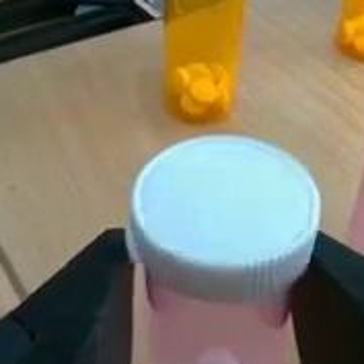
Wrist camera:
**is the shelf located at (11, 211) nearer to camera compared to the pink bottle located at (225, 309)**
no

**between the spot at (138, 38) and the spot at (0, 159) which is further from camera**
spot at (138, 38)

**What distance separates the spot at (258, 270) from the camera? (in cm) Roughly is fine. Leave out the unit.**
9

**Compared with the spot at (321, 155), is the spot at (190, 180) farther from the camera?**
no

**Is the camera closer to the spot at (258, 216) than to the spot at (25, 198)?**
yes

